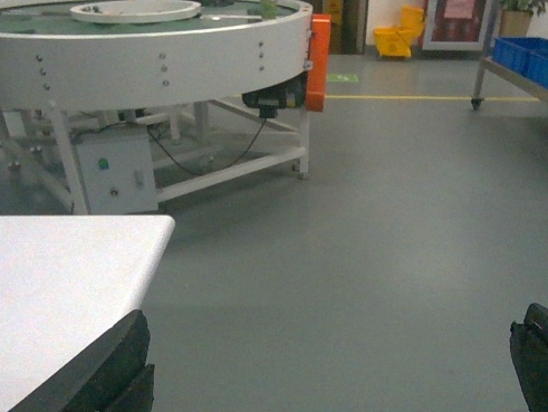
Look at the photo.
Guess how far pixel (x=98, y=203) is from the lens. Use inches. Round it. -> 69 inches
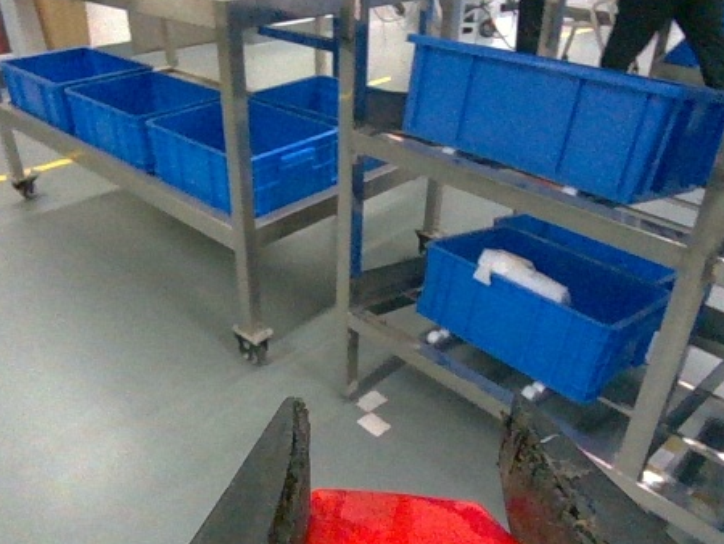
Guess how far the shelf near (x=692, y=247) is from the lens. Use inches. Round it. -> 33 inches
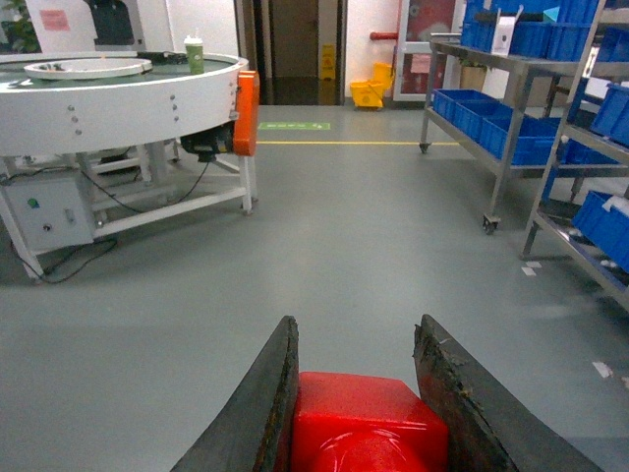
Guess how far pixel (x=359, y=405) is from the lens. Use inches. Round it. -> 3 inches
